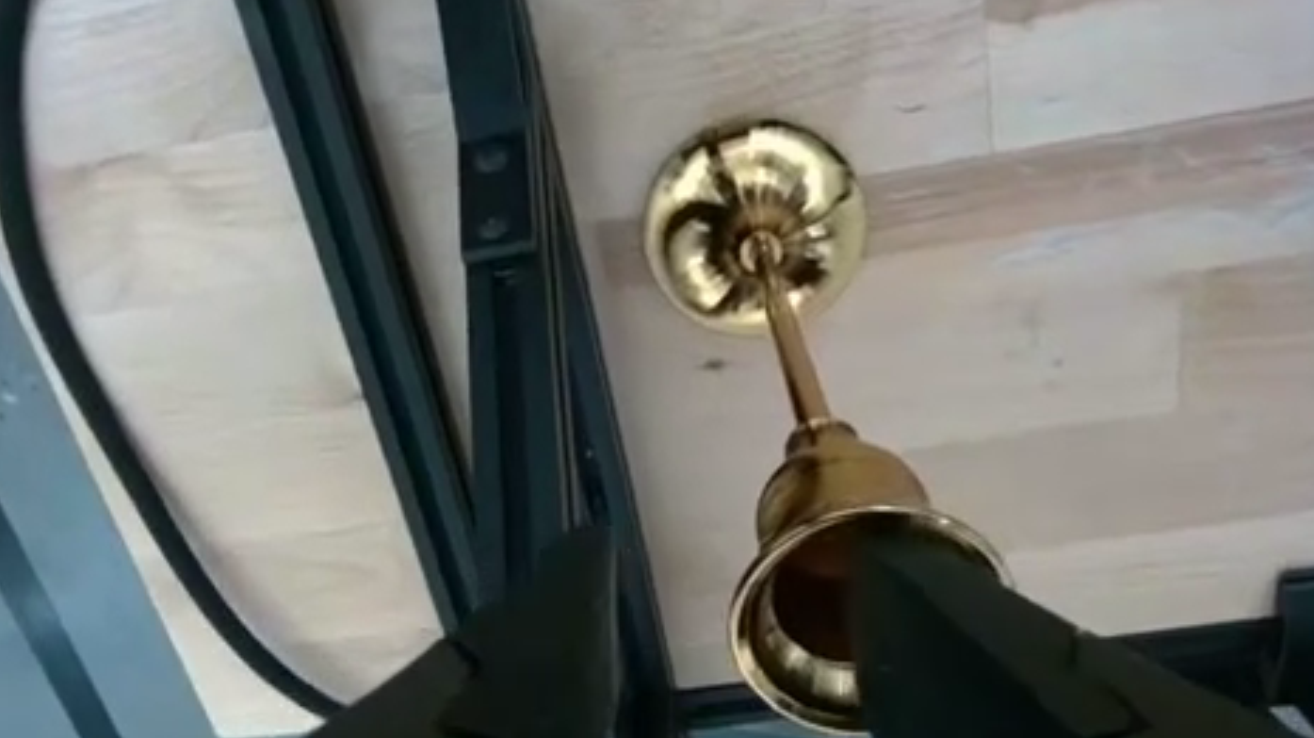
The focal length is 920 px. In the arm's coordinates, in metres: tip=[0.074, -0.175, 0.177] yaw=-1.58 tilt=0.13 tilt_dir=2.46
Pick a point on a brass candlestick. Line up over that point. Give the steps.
Brass candlestick: at (758, 219)
Spot straight below the gripper: (721, 183)
Gap right in the image ≈ 0.011 m
Gap up in the image ≈ -0.010 m
Image right, in the arm's axes = (cos(yaw), sin(yaw)) = (cos(-1.58), sin(-1.58)) = (-0.009, -1.000)
Image up, in the arm's axes = (-sin(yaw), cos(yaw)) = (1.000, -0.009)
Move = gap right · image right + gap up · image up = 0.011 · (-0.009, -1.000) + (-0.010) · (1.000, -0.009) = (-0.010, -0.011) m
Goal = tip + move = (0.074, -0.175) + (-0.010, -0.011) = (0.064, -0.186) m
Distance to move = √((-0.010)² + (-0.011)²) = 0.015 m
Lined up before moving (within 0.02 m)? 0.015 < 0.02, so yes
